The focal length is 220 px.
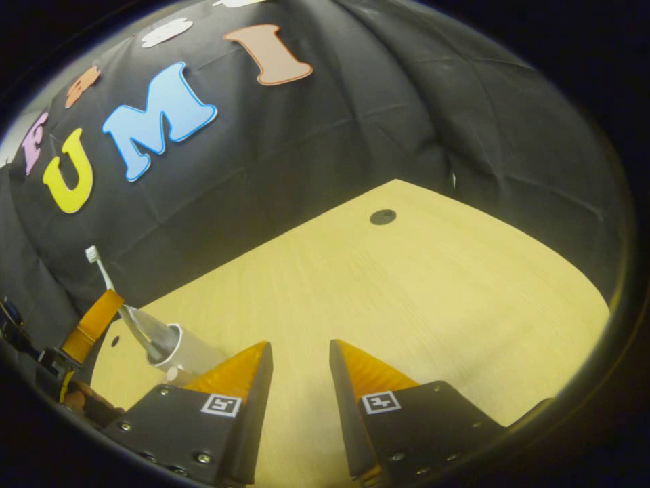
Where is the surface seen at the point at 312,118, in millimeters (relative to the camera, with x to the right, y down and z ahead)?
(-22, -373, 481)

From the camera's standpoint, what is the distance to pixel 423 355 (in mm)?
174

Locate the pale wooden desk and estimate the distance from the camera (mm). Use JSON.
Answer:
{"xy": [408, 291], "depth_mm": 251}

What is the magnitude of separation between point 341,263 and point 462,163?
482mm

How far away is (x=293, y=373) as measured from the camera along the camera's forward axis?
0.209 m

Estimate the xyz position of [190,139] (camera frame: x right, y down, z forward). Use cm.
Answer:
(-34.1, -31.7, 42.7)

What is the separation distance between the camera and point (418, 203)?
40.8 centimetres

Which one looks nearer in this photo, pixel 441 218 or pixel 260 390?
pixel 260 390

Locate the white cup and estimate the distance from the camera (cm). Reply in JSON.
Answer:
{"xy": [185, 349], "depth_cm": 18.1}

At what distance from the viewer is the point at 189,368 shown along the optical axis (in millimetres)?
173

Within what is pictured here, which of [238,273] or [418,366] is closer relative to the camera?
[418,366]

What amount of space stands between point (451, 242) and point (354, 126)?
0.437 metres

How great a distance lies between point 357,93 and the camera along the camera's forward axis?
1.510ft

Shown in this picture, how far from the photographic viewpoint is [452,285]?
229mm

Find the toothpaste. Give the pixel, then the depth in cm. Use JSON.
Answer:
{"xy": [150, 327], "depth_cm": 17.2}

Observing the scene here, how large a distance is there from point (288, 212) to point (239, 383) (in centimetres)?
54.0

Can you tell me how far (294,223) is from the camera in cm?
60.6

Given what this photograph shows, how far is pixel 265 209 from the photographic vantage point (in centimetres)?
56.6

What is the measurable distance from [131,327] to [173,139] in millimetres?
538

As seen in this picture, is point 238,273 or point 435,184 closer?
point 238,273
